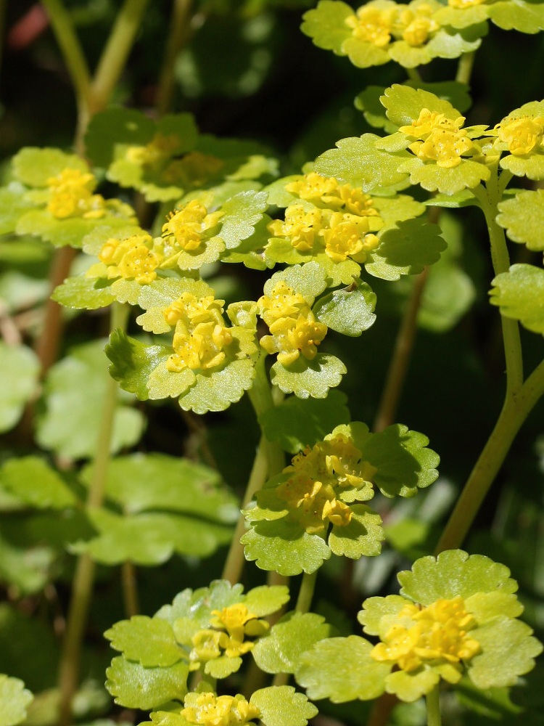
> How far away does the green leaf at (150, 537) sit from the point where this was shot?
a: 39.8 centimetres
b: 23.1 centimetres
c: 118.3 centimetres
d: 68.6 centimetres
b
> How far away does the yellow flower cluster at (430, 637) sit from the point where this was shot?
a: 16.0 centimetres
b: 9.0 centimetres
a
> How far away does the leaf rosette at (335, 497) sit from the point where this was shot?
a: 17.4 centimetres
b: 5.3 centimetres
c: 9.6 centimetres
d: 2.9 centimetres
a
> How far away does the point at (326, 253) sit from the point where this was shot?
a: 18.1 centimetres
b: 11.0 centimetres
c: 6.7 centimetres
d: 4.0 centimetres
a
> How far away does the point at (213, 331) sit from the point where this was shot?
a: 17.3 centimetres
b: 24.5 centimetres
c: 12.2 centimetres
a
